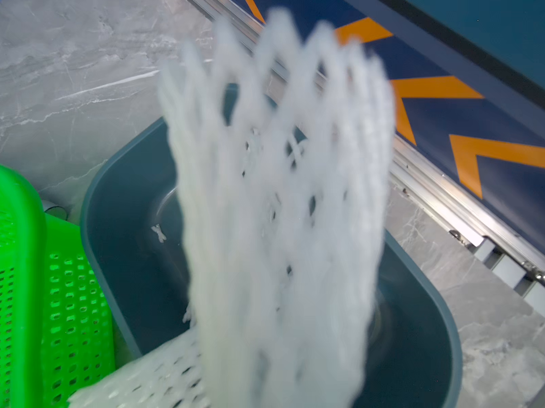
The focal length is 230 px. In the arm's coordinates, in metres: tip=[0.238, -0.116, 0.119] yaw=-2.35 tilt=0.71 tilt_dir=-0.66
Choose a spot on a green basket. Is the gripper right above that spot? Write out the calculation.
Green basket: at (31, 303)
Going straight down, the gripper lands at: (290, 293)
Gap right in the image: about -0.130 m
Gap up in the image: about 0.004 m
Image right, in the arm's axes = (cos(yaw), sin(yaw)) = (cos(-2.35), sin(-2.35)) = (-0.703, -0.711)
Image up, in the arm's axes = (-sin(yaw), cos(yaw)) = (0.711, -0.703)
Move = gap right * image right + gap up * image up = -0.130 * (-0.703, -0.711) + 0.004 * (0.711, -0.703) = (0.094, 0.090) m
New position = tip + move = (0.238, -0.116) + (0.094, 0.090) = (0.332, -0.026) m
Length of the move = sqrt(0.094^2 + 0.090^2) = 0.130 m
Lined up (within 0.02 m)? 0.130 >= 0.02, so no
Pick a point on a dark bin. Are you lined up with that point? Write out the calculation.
Dark bin: at (140, 267)
Going straight down, the gripper lands at: (290, 293)
Gap right in the image: about -0.116 m
Gap up in the image: about 0.021 m
Image right, in the arm's axes = (cos(yaw), sin(yaw)) = (cos(-2.35), sin(-2.35)) = (-0.703, -0.711)
Image up, in the arm's axes = (-sin(yaw), cos(yaw)) = (0.711, -0.703)
Move = gap right * image right + gap up * image up = -0.116 * (-0.703, -0.711) + 0.021 * (0.711, -0.703) = (0.096, 0.068) m
New position = tip + move = (0.238, -0.116) + (0.096, 0.068) = (0.334, -0.048) m
Length of the move = sqrt(0.096^2 + 0.068^2) = 0.118 m
Lined up (within 0.02 m)? 0.118 >= 0.02, so no
